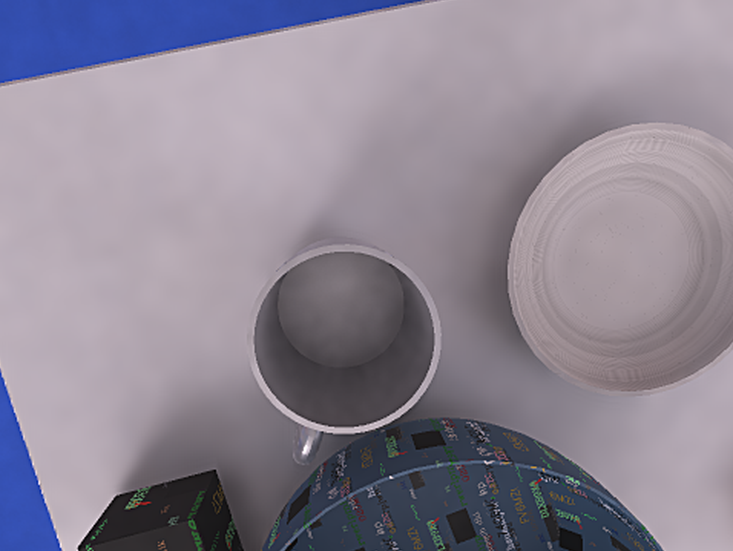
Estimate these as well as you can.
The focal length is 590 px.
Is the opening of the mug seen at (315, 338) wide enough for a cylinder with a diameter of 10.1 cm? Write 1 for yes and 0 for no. 0
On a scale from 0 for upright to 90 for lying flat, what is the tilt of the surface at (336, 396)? ~1°.
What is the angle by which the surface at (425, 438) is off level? ~86°.
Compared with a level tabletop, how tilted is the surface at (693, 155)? ~47°.
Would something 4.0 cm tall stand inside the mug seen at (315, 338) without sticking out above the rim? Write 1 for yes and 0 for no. 1
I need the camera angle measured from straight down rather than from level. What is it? ~7°.
